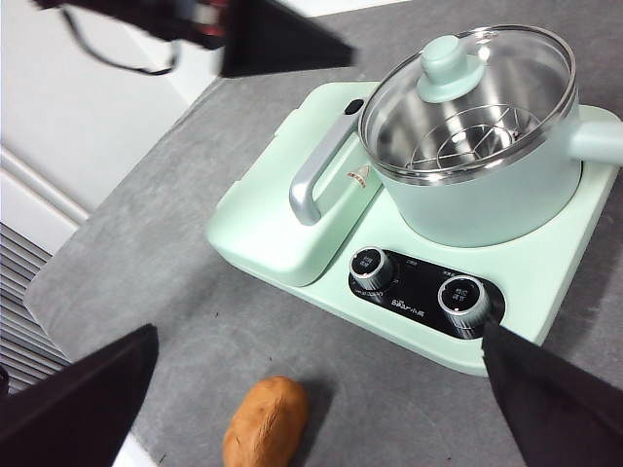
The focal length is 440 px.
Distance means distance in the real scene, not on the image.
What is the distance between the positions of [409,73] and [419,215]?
4.51 inches

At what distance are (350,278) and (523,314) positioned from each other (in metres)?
0.140

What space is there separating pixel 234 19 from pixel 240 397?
34.2cm

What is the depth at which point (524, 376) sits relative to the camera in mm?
100

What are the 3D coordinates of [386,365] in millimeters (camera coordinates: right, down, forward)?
(59, 117, 386)

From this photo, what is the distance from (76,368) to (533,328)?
0.919 ft

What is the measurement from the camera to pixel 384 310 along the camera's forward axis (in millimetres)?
355

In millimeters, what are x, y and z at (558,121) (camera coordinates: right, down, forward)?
(150, -70, 278)

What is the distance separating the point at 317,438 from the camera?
0.378 m

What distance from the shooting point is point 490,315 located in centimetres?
30.8

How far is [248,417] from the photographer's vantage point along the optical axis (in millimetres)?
363

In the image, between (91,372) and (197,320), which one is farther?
(197,320)

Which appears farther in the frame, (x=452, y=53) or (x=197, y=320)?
(x=197, y=320)

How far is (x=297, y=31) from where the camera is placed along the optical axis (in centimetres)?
28.4

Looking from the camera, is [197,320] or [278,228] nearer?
[278,228]

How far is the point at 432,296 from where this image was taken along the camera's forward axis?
0.340 metres

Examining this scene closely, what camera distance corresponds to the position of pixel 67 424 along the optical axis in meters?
0.086
